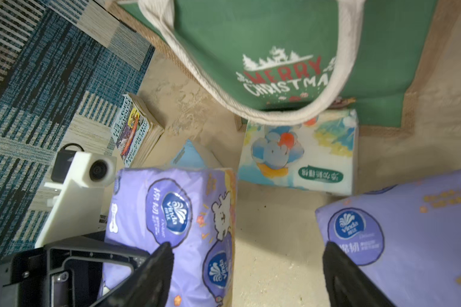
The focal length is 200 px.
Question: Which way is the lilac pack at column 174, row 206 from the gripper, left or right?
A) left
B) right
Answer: A)

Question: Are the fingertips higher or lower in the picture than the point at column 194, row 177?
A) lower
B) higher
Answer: A)

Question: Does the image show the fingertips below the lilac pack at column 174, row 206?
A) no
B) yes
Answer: B)

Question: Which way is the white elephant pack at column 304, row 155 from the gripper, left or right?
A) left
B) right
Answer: B)

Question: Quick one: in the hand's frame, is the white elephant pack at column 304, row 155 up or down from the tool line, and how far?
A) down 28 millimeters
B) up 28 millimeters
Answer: A)

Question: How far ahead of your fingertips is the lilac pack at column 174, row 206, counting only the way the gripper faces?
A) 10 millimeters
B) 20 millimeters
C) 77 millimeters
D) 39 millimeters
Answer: D)

